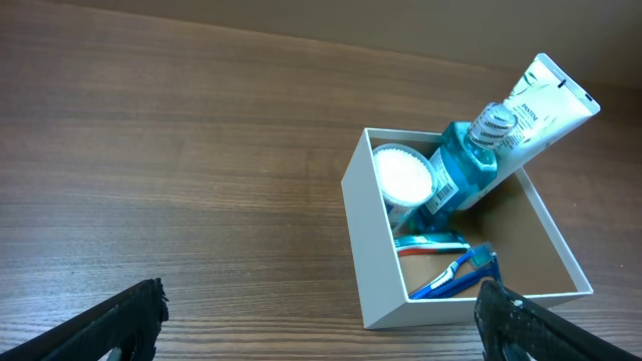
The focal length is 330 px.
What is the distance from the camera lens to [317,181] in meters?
0.423

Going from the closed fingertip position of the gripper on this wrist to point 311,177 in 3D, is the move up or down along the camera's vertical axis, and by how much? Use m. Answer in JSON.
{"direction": "up", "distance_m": 0.039}

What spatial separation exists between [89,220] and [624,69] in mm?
1055

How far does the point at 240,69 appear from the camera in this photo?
522 millimetres

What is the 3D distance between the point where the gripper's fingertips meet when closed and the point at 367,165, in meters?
0.252

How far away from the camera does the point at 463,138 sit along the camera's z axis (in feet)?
1.059

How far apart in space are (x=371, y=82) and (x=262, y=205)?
318 millimetres

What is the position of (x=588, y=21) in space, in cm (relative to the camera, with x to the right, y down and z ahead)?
(52.1, -31.2, 62.8)

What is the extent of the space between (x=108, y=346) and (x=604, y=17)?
0.886 m

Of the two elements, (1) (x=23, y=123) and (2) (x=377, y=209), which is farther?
(1) (x=23, y=123)

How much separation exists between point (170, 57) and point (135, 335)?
0.519 metres

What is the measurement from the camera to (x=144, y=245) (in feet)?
1.089

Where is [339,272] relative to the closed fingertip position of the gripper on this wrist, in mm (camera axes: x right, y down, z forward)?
(22, 66, 262)

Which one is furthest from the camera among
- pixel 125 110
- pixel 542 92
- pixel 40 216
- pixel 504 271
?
pixel 125 110

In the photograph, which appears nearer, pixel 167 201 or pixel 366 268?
pixel 366 268

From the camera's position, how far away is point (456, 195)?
344 millimetres

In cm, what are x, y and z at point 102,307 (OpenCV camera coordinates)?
(-5.0, 2.9, 7.4)

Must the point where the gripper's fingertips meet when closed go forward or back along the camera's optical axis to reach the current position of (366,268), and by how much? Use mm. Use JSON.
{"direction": "forward", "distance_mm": 231}

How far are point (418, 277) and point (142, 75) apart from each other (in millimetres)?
466

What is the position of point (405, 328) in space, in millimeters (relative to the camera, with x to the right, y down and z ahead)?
(88, 152, 336)

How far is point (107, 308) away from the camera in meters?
0.073

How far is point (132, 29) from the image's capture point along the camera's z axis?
1.731 ft

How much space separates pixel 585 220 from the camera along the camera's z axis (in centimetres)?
48.0

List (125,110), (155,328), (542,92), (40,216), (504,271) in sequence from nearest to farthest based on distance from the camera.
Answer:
1. (155,328)
2. (542,92)
3. (40,216)
4. (504,271)
5. (125,110)

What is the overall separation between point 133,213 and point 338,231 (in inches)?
8.93

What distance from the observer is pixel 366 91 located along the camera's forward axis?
1.820 feet

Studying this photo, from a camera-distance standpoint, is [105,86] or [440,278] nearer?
[440,278]
